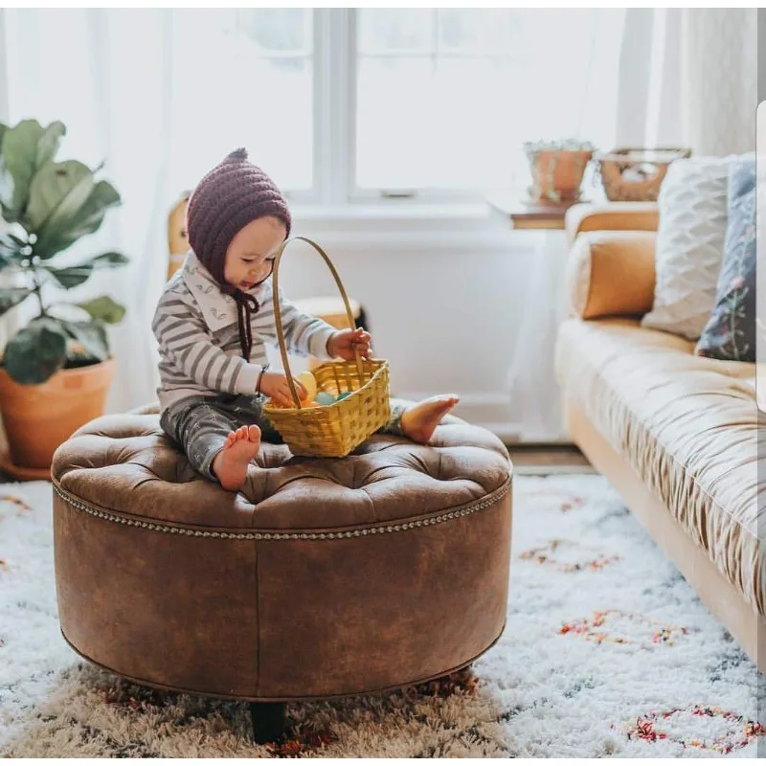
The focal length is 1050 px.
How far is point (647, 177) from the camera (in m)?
3.092
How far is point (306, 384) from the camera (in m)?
1.971
